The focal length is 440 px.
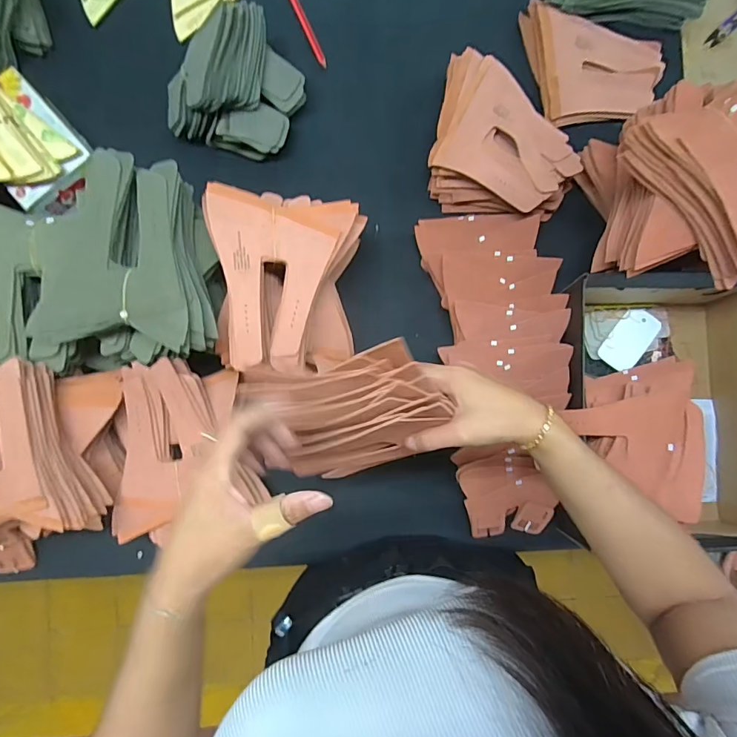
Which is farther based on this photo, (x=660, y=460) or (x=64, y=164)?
(x=64, y=164)

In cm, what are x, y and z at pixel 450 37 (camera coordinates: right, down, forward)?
(12.3, -48.0, 67.8)

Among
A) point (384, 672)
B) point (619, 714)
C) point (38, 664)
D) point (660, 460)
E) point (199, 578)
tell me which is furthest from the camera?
point (38, 664)

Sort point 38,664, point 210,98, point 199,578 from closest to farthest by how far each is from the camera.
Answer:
point 199,578 < point 210,98 < point 38,664

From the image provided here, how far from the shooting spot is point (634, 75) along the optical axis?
639mm

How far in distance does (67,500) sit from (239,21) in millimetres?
610

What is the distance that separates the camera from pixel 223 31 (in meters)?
0.58

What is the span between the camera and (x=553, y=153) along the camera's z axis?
0.59 meters

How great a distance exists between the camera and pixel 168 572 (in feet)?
0.91

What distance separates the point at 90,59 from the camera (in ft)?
2.29

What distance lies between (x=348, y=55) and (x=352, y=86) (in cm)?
4.6

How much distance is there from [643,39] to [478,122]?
33.5 cm

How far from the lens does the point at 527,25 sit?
0.68 meters

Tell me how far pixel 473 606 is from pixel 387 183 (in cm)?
57.1

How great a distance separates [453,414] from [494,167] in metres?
0.39

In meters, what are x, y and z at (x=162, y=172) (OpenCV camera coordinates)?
(-0.218, -0.207, 0.503)

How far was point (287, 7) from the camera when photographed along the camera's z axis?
0.69 meters

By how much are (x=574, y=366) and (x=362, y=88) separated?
499 mm

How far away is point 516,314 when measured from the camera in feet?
1.92

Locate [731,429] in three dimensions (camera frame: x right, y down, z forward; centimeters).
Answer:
(50.0, 8.5, 57.4)

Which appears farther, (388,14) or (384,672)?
(388,14)

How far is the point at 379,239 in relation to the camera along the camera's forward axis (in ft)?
2.14

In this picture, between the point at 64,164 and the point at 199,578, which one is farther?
the point at 64,164
